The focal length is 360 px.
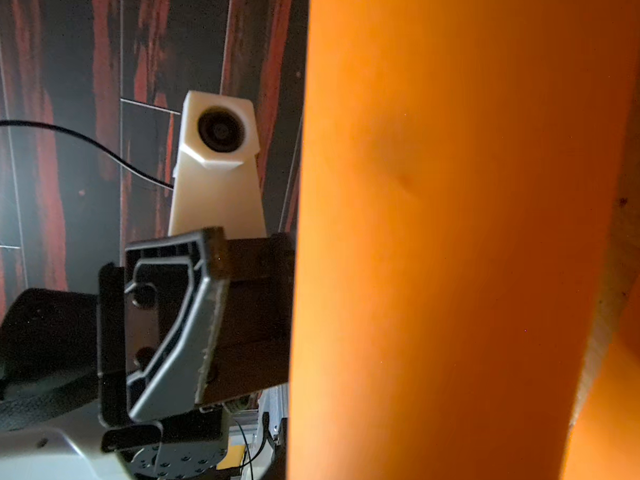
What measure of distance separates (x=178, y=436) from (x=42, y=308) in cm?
9.6

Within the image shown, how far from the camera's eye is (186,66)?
1.722ft

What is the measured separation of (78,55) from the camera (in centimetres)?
50.9

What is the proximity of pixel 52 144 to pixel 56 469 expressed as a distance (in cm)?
44.6

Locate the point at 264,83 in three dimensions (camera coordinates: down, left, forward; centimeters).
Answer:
(-21.3, 7.5, 54.4)

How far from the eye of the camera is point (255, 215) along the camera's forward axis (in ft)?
0.578

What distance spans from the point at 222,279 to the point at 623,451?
0.125m

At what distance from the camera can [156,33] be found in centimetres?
50.4

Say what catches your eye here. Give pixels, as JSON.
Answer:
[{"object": "sheet", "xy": [457, 194]}]

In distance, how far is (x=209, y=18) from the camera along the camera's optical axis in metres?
0.499

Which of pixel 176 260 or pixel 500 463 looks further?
pixel 176 260

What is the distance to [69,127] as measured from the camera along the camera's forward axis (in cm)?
55.0

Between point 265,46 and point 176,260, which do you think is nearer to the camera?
point 176,260

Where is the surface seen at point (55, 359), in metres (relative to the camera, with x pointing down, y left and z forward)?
(0.052, 0.119, 0.197)

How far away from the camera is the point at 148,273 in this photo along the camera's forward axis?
0.461 ft

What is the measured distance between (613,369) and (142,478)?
10.62 inches

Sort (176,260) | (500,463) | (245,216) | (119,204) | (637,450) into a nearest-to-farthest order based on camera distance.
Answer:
(500,463) < (637,450) < (176,260) < (245,216) < (119,204)

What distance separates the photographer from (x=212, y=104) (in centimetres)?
18.1
